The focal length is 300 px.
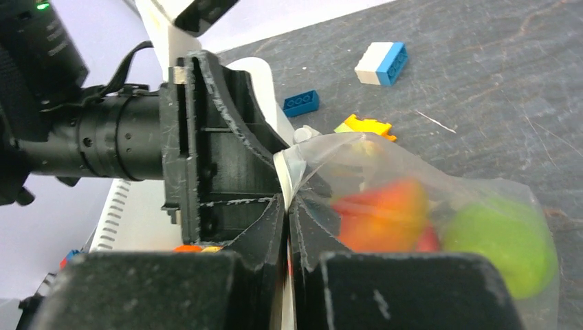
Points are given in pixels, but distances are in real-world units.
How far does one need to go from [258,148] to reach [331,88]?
42.4 centimetres

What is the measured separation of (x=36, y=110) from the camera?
16.0cm

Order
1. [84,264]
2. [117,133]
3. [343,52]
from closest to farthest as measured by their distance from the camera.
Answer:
[84,264] → [117,133] → [343,52]

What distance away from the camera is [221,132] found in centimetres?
15.4

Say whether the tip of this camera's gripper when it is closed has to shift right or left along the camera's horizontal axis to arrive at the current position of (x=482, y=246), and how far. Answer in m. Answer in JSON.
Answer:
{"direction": "right", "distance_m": 0.168}

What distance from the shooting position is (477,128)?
1.203 feet

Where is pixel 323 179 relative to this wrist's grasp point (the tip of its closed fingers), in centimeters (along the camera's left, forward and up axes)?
(-1.9, 0.6, 1.0)

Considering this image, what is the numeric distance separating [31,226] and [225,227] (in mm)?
759

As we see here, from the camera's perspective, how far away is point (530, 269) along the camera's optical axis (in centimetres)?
25.4

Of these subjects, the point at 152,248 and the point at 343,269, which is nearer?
the point at 343,269

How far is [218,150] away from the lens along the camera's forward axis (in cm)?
15.7

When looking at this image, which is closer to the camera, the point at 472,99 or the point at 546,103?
the point at 546,103

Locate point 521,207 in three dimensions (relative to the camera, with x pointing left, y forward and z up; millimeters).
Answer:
(-226, 288, -40)

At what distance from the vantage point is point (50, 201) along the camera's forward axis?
2.290 ft

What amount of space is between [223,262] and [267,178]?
12.6 centimetres

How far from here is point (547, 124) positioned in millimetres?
329

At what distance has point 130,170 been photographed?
0.18 metres

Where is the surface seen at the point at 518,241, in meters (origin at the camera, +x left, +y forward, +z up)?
(-0.203, 0.262, -0.067)

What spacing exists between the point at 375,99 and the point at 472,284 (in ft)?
1.56

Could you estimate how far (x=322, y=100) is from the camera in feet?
1.77

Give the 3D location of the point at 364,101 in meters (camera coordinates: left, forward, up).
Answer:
(-0.121, 0.486, 0.106)

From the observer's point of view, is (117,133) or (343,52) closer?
(117,133)

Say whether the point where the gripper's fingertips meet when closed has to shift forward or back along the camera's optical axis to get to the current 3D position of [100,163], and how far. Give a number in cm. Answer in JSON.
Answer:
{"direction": "forward", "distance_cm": 2.9}

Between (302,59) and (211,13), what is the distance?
1.571 ft

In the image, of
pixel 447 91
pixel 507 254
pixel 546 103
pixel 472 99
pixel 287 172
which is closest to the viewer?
pixel 287 172

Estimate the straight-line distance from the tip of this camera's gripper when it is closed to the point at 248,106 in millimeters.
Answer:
92

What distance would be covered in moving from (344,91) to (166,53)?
0.39 metres
